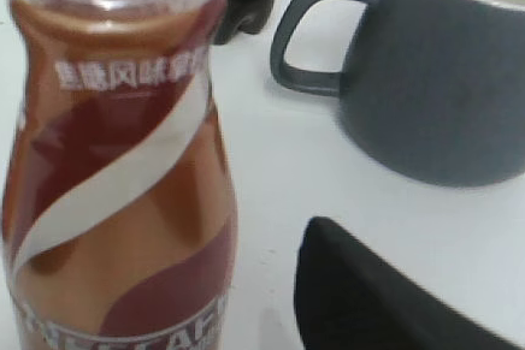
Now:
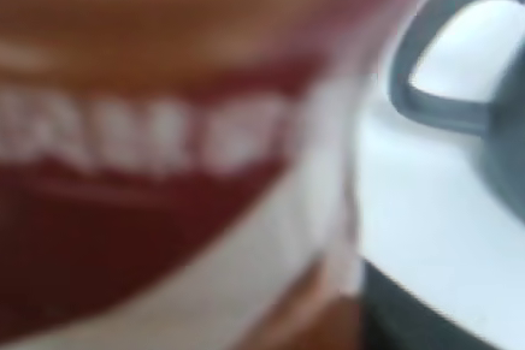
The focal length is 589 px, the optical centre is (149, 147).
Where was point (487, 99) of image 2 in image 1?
[340, 70]
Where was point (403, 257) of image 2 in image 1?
[285, 182]
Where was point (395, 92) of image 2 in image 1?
[274, 68]
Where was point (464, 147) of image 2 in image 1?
[329, 106]
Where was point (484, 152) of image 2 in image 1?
[340, 108]
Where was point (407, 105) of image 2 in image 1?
[283, 77]
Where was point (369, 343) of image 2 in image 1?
on the gripper
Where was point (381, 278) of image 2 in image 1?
on the gripper
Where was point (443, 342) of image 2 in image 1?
on the gripper
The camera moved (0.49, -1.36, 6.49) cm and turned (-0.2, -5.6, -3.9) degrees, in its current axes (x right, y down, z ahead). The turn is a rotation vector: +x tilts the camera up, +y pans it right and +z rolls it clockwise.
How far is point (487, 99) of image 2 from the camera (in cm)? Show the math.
Same point in image 1: (340, 70)
Lens distortion: small
Corrected for the turn = (340, 70) rotated by (0.2, 5.6, 3.9) degrees = (411, 81)
Disparity in x = 411 - 487 = -76 px
Pixels from centre = 411 - 149 = 262 px
Depth = (focal length × move right - pixels from centre × move ahead) / disparity = (589 × 0.49 - 262 × 6.49) / (-76) = (288.61 - 1700.38) / (-76) = -1411.77 / (-76) = 18.6 cm
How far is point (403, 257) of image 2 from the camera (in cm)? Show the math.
Same point in image 1: (285, 182)
Lens distortion: small
Corrected for the turn = (285, 182) rotated by (0.2, 5.6, 3.9) degrees = (344, 192)
Disparity in y = 192 - 257 = -65 px
Pixels from centre = 192 - 147 = 45 px
Depth = (focal length × move down - pixels from centre × move ahead) / disparity = (589 × (-1.36) - 45 × 6.49) / (-65) = (-801.04 - 292.05) / (-65) = -1093.09 / (-65) = 16.8 cm
